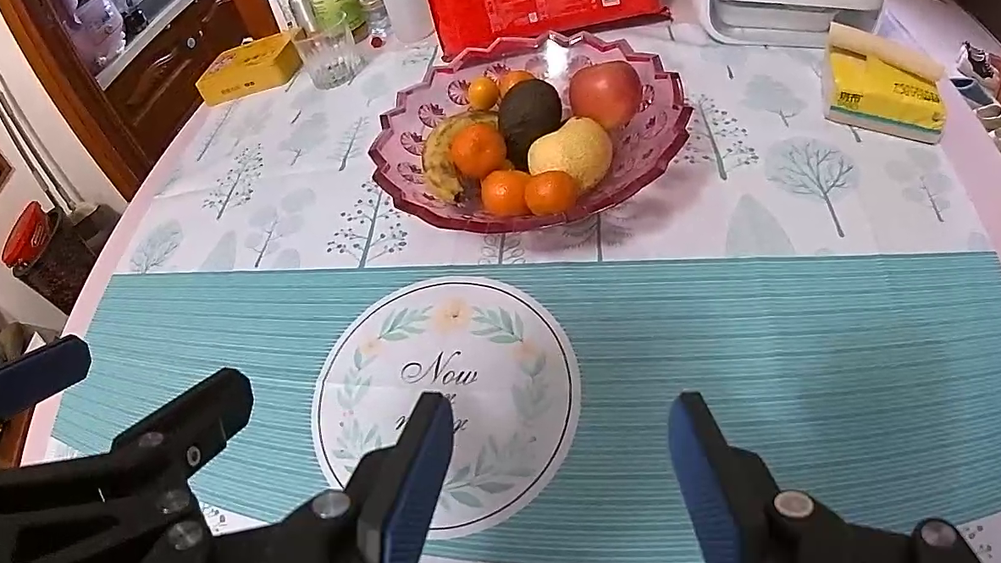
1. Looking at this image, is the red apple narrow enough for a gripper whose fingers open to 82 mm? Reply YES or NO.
YES
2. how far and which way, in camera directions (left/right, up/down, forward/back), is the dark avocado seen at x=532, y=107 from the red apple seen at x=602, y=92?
61 mm to the left, 9 mm down, 15 mm forward
